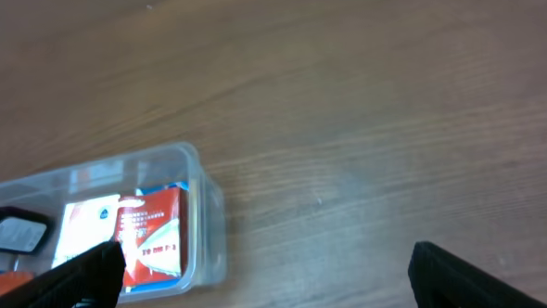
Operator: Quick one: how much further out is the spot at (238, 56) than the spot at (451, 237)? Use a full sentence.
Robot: Measured from the camera, the spot at (238, 56) sits behind the spot at (451, 237) by 6.3 inches.
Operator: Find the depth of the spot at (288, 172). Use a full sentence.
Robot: Relative to the camera, the spot at (288, 172) sits at a depth of 14.0 inches.
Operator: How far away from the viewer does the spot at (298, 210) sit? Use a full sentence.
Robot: The estimated depth of the spot at (298, 210) from the camera is 13.2 inches.
